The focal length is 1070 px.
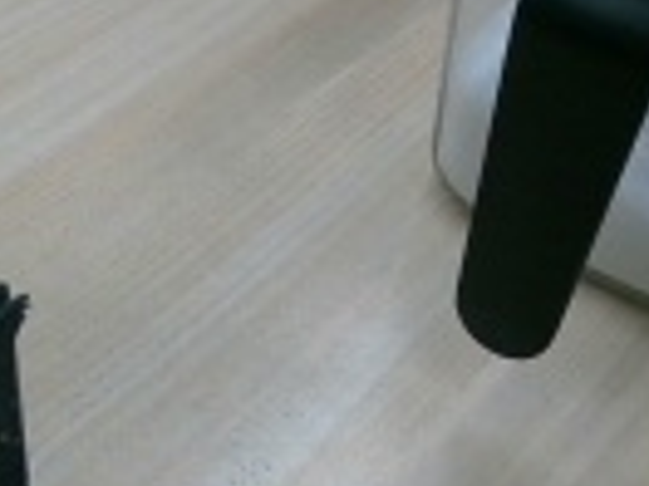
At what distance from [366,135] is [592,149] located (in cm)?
8.8

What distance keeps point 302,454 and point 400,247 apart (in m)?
0.046

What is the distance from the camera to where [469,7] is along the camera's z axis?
0.167 meters

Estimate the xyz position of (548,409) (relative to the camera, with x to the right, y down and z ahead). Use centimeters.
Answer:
(3.6, 2.7, 17.0)

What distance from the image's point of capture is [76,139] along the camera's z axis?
0.684 feet

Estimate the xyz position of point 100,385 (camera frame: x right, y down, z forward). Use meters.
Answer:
(-0.036, 0.023, 0.170)

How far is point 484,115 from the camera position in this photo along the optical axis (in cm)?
17.5

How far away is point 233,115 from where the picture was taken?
0.707 feet

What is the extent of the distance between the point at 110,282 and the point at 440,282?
0.188ft

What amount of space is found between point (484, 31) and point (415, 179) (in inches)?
1.76

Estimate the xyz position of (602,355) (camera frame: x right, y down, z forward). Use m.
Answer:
(0.046, 0.019, 0.177)

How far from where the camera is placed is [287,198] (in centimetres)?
20.0

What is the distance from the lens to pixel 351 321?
0.181m

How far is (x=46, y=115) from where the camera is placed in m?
0.213

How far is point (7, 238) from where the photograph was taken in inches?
7.51

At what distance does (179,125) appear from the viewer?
212mm

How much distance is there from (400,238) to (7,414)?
11.0 centimetres
